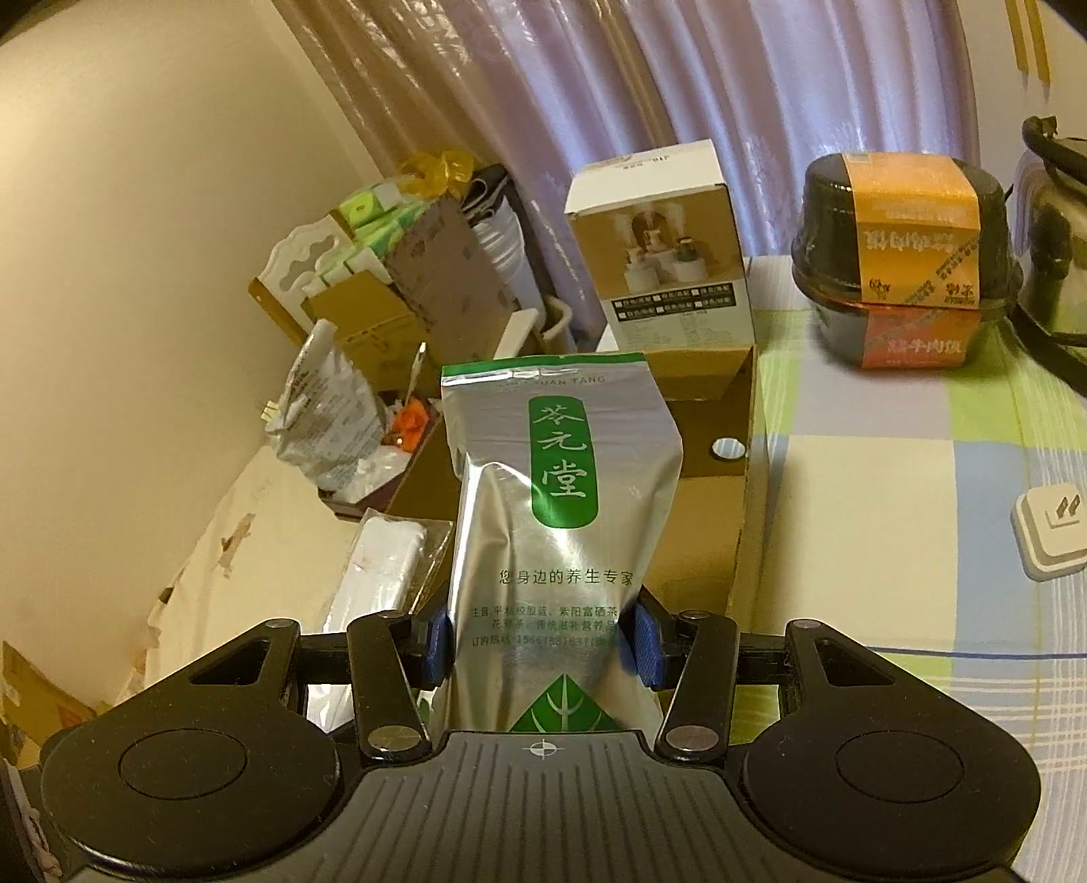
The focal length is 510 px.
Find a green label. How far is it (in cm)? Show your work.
Position in the image: (564, 464)
Edges: (531, 463), (594, 460)
Apparent size = sqrt((594 - 531)^2 + (463 - 460)^2) = 63 px
Actual size ≈ 1.6 cm
Depth = focal length * actual size / apparent size = 510 * 1.6 / 63 = 13.0 cm
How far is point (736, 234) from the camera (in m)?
0.346
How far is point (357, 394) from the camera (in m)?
0.998
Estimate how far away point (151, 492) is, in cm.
110.0
